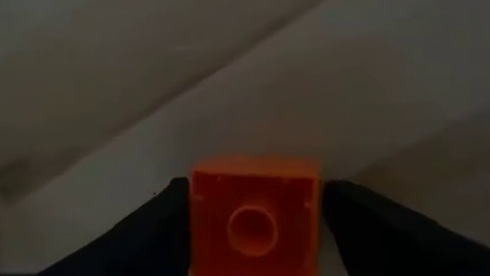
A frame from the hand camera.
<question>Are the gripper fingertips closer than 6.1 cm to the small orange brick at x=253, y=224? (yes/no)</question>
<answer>Yes</answer>
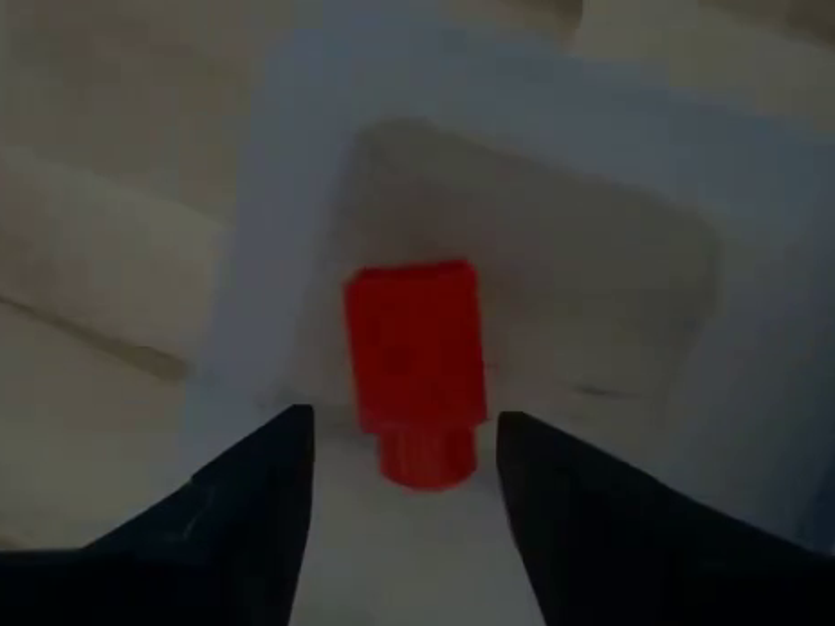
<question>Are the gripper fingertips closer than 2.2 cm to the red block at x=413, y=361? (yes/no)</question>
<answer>No</answer>
